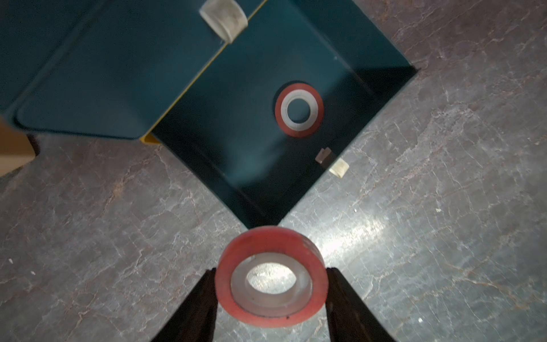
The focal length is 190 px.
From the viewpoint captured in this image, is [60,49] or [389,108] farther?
[389,108]

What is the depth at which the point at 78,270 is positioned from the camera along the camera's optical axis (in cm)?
22.9

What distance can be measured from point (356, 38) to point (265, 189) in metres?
0.163

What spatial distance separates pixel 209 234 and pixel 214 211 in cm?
2.7

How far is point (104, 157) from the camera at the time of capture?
22.1cm

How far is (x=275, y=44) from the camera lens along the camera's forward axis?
20.7cm

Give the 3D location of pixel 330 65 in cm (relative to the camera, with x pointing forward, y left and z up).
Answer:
(20.9, -6.4, 10.6)

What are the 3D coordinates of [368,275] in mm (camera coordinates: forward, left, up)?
(227, -115, -117)

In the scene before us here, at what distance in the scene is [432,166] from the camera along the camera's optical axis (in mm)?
219

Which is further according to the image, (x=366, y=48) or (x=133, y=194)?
(x=133, y=194)

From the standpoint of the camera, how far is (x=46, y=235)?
0.745 ft

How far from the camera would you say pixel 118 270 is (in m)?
0.229

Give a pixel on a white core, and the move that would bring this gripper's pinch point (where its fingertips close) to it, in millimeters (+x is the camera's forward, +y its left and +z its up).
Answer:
[241, 287], offset (-3, 14, -2)

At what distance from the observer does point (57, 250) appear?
0.228 meters

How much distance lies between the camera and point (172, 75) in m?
0.119

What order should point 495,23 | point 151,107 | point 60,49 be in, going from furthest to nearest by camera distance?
point 495,23, point 151,107, point 60,49

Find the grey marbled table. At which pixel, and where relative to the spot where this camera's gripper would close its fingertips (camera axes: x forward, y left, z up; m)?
[88, 236], offset (0.131, 0.216, -0.024)

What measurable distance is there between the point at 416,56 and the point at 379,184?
139 millimetres

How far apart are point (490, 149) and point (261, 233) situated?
290 millimetres
